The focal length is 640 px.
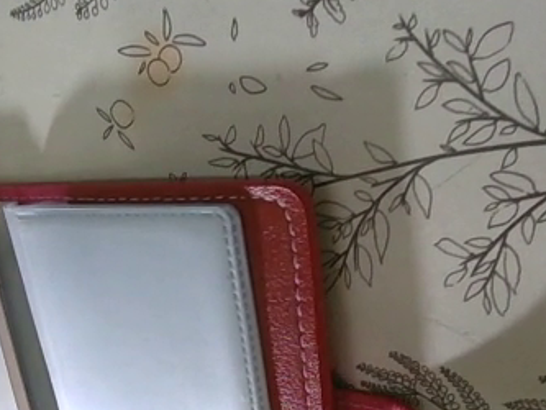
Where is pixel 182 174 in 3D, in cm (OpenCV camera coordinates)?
(-1.8, -0.6, 12.6)

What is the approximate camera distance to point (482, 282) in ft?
0.335

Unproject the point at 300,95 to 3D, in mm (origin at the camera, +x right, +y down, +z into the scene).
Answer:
(5, -18, 110)

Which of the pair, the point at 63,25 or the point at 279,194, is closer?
the point at 279,194

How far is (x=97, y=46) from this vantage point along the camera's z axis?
12.9cm

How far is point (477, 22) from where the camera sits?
0.094 meters

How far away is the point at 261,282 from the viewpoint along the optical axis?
11.3cm

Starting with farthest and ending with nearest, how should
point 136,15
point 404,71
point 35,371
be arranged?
point 35,371 > point 136,15 > point 404,71

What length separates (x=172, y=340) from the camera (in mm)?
124

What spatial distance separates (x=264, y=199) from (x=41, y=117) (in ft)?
0.199

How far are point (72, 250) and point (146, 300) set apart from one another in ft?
0.065

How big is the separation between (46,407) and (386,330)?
0.293ft

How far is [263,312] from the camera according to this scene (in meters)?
0.114

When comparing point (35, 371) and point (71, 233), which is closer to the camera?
point (71, 233)

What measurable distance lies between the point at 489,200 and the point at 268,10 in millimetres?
48

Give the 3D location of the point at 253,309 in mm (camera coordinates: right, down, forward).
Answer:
(-3, 19, 114)

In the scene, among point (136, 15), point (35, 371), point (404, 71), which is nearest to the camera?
point (404, 71)

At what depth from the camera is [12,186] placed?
0.490ft

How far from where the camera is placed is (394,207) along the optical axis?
0.350ft

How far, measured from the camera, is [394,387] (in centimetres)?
11.4

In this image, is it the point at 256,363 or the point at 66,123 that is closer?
the point at 256,363

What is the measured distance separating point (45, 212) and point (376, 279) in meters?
0.070

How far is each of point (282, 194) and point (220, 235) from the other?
14 mm
